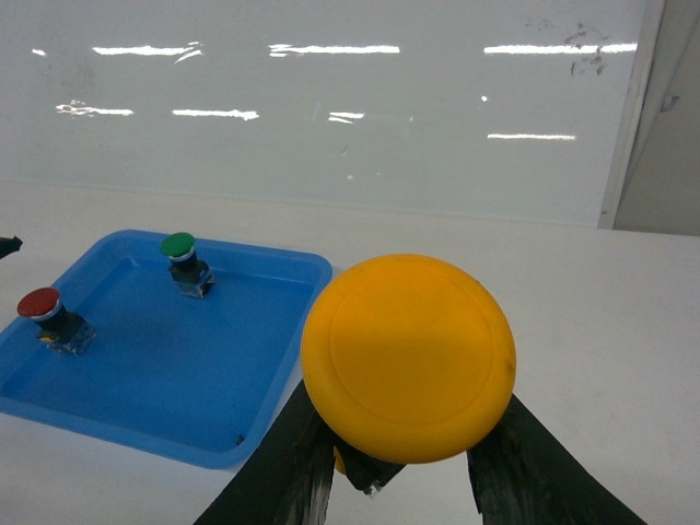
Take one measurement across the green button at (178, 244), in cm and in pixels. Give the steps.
Actual size ≈ 3.6 cm
Edges: (161, 244), (193, 244)
Apparent size = 193 - 161 = 32 px
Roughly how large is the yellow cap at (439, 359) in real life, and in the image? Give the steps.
Actual size ≈ 3.6 cm
Edges: (302, 359), (514, 359)
Apparent size = 514 - 302 = 212 px
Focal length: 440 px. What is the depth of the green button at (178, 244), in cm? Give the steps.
Depth = focal length · actual size / apparent size = 440 · 3.6 / 32 = 49.5 cm
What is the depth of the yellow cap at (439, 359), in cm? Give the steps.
Depth = focal length · actual size / apparent size = 440 · 3.6 / 212 = 7.5 cm
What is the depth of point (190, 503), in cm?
35.5
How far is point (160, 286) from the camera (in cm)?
54.3
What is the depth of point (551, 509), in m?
0.064
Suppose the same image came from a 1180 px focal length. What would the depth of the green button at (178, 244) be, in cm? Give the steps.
Depth = focal length · actual size / apparent size = 1180 · 3.6 / 32 = 132.8 cm
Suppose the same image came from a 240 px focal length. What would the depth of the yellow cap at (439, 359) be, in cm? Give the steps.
Depth = focal length · actual size / apparent size = 240 · 3.6 / 212 = 4.1 cm
